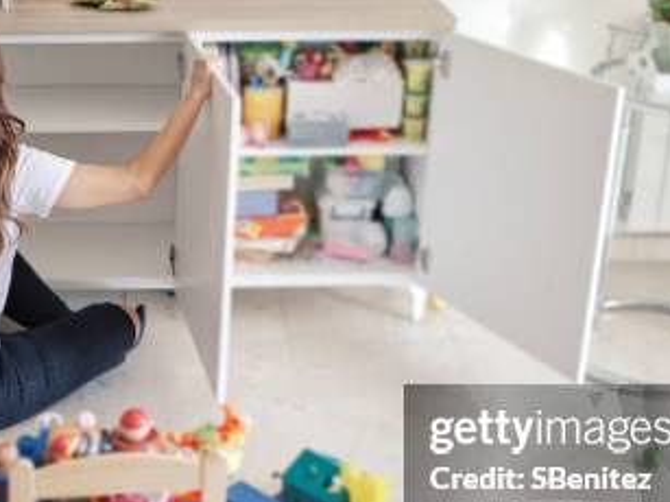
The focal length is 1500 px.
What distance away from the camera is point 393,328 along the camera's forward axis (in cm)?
318

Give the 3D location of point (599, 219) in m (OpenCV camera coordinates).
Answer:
(0.45, -0.05, 2.58)

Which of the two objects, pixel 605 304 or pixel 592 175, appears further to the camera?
pixel 605 304

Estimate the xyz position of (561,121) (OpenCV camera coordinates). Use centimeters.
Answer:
(40, -23, 264)

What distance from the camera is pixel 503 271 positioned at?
2843 mm

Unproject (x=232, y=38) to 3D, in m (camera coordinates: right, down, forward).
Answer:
(-0.20, -0.41, 2.91)

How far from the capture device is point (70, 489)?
6.17 ft

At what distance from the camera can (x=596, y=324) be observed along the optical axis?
3231mm

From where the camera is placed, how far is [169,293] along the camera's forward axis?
10.7 ft

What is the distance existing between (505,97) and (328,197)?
0.56 metres

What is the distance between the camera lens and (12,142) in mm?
2376

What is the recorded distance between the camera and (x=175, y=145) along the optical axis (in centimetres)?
264

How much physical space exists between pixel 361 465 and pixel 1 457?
2.10 ft

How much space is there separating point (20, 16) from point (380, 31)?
0.70 m

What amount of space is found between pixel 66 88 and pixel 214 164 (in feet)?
2.56

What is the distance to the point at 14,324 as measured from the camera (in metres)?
3.04

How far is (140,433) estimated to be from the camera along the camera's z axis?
233 cm

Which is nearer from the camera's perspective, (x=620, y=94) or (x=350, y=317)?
(x=620, y=94)

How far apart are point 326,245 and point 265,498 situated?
0.99 metres

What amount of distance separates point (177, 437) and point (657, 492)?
2.70 feet
